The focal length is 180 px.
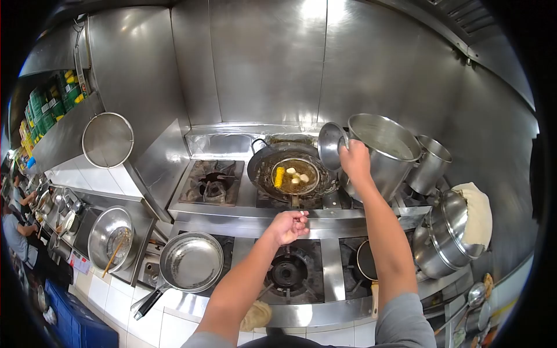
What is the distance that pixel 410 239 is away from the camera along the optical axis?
74.4 cm

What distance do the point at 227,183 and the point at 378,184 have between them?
0.74 meters

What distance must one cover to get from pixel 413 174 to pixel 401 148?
0.28 meters

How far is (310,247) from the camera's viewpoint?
780mm

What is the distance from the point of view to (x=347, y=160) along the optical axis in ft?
1.39

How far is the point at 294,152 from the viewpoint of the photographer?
35.90 inches

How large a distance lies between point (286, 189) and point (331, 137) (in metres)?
0.30

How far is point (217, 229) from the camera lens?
830 millimetres

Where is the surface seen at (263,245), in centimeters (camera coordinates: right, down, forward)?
(-2.1, 16.1, 41.3)

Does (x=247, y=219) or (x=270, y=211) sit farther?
(x=247, y=219)

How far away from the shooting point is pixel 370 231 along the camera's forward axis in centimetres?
34.1

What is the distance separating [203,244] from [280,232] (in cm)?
43.7

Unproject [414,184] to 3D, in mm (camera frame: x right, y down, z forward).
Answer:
(827, 35, 797)

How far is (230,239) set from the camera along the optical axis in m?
0.78

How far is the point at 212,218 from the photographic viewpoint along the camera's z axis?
85.4cm

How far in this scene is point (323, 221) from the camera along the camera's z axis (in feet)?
2.67

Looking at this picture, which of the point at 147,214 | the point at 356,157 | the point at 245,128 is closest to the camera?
the point at 356,157

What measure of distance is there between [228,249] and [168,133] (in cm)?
63.8

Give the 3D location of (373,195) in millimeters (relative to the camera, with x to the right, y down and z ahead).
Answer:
(220, 36, 343)

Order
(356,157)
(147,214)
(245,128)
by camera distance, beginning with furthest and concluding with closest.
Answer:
(245,128) → (147,214) → (356,157)

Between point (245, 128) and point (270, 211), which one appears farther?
point (245, 128)

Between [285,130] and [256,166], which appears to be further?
[285,130]

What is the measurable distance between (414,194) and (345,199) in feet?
1.53
